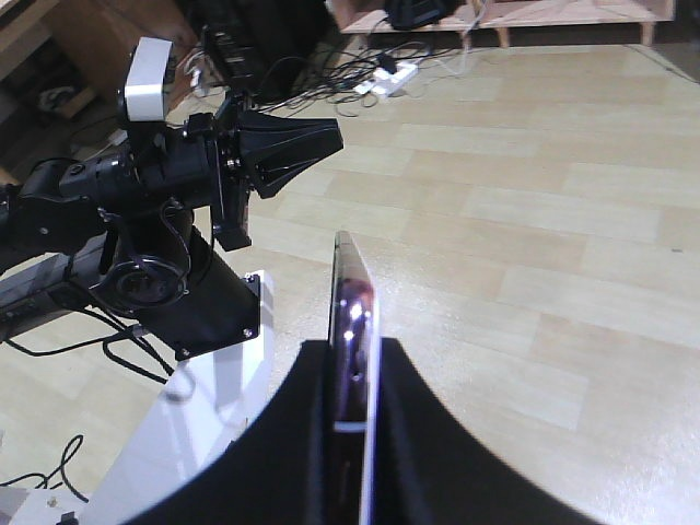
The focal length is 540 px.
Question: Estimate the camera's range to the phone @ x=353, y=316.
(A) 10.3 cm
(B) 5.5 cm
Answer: A

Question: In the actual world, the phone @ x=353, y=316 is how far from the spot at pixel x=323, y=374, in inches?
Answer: 0.5 in

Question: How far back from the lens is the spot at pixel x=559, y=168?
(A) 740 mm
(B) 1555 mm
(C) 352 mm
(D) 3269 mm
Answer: B

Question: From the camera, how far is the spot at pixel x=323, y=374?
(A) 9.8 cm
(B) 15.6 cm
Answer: A

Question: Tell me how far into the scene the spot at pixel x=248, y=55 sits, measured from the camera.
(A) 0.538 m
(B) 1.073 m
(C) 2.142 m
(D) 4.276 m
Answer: C

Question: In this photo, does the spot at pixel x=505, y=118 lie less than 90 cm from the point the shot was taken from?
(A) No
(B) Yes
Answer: A

